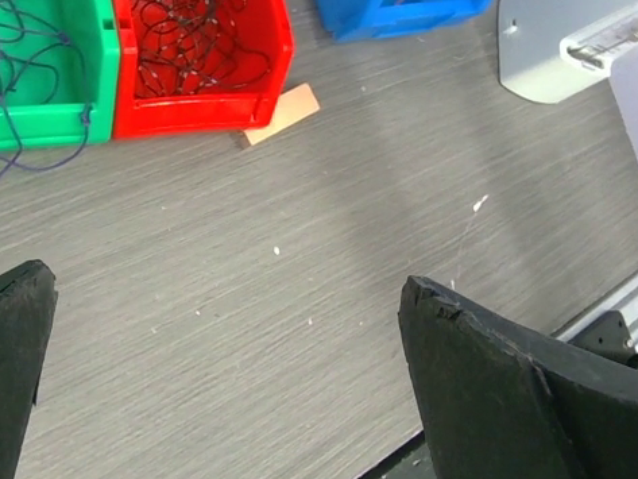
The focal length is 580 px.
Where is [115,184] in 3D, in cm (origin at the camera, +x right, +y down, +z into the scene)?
(-14.0, -3.8, 38.6)

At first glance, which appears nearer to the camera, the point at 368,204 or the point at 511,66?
the point at 368,204

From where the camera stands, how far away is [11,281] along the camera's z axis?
0.118 metres

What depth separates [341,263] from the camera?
1.600ft

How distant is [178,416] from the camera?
39.6 cm

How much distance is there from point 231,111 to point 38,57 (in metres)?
0.135

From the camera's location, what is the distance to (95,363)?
367 mm

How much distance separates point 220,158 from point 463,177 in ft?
0.840

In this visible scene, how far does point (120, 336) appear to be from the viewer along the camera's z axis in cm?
37.8

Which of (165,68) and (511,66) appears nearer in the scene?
(165,68)

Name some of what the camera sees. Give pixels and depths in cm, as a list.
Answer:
- red bin [200,109]: 38.4 cm
- green bin [2,131]: 31.3 cm
- white stand [610,16]: 54.9 cm
- table [205,278]: 41.7 cm

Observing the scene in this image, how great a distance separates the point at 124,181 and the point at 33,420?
164mm

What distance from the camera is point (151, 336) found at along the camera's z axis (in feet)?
1.281

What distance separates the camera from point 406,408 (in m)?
0.509

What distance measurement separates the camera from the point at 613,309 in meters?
0.680

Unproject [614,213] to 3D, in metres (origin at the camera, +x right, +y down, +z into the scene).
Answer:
(0.332, -0.030, 0.713)

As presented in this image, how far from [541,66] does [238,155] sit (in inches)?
13.17

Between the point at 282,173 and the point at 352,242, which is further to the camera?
the point at 352,242
